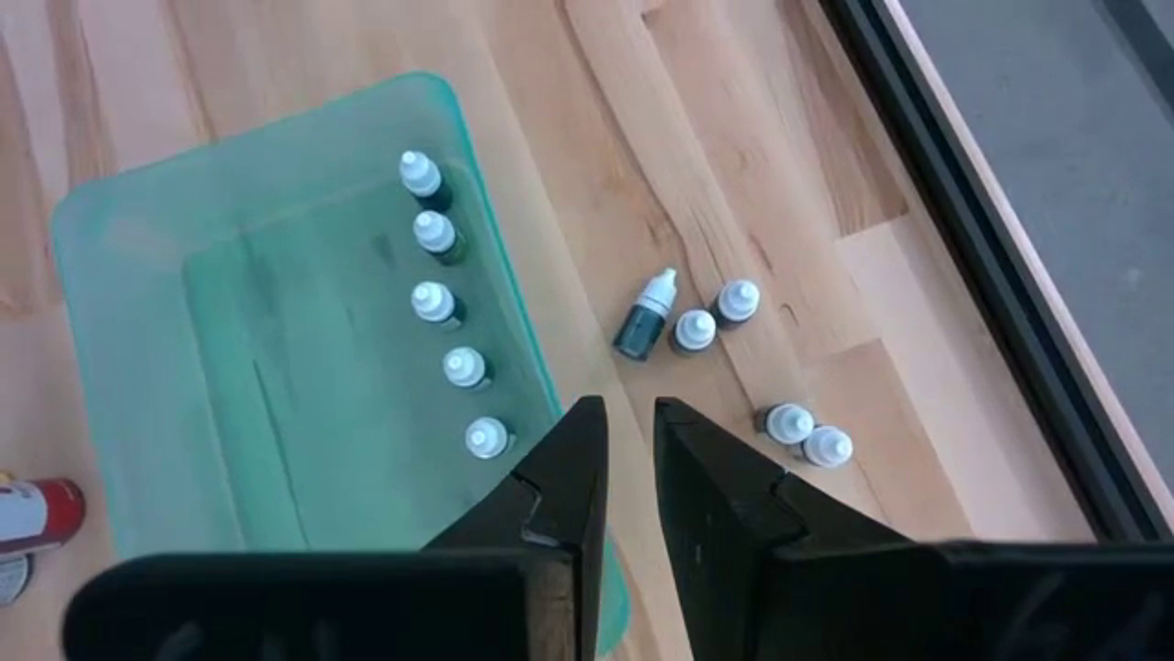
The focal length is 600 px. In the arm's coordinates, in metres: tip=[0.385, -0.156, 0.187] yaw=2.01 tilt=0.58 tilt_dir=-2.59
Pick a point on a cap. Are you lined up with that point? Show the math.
Cap: pixel (487, 434)
Going straight down, the gripper lands at: (633, 447)
Offset right in the image ≈ -0.064 m
Offset up in the image ≈ 0.005 m
Image right, in the arm's axes = (cos(yaw), sin(yaw)) = (cos(2.01), sin(2.01)) = (-0.425, 0.905)
Image up, in the arm's axes = (-sin(yaw), cos(yaw)) = (-0.905, -0.425)
Move = offset right · image right + offset up · image up = -0.064 · (-0.425, 0.905) + 0.005 · (-0.905, -0.425) = (0.023, -0.060) m
Goal = tip + move = (0.385, -0.156) + (0.023, -0.060) = (0.408, -0.216) m
Distance to move = √(0.023² + (-0.060)²) = 0.064 m
Lined up (within 0.02 m)? 0.064 ≥ 0.02, so no
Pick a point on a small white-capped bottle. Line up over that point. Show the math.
Small white-capped bottle: pixel (437, 305)
Going straight down, the gripper lands at: (633, 447)
Offset right in the image ≈ -0.090 m
Offset up in the image ≈ 0.063 m
Image right, in the arm's axes = (cos(yaw), sin(yaw)) = (cos(2.01), sin(2.01)) = (-0.425, 0.905)
Image up, in the arm's axes = (-sin(yaw), cos(yaw)) = (-0.905, -0.425)
Move = offset right · image right + offset up · image up = -0.090 · (-0.425, 0.905) + 0.063 · (-0.905, -0.425) = (-0.019, -0.108) m
Goal = tip + move = (0.385, -0.156) + (-0.019, -0.108) = (0.366, -0.264) m
Distance to move = √((-0.019)² + (-0.108)²) = 0.110 m
Lined up before moving (within 0.02 m)? 0.110 ≥ 0.02, so no
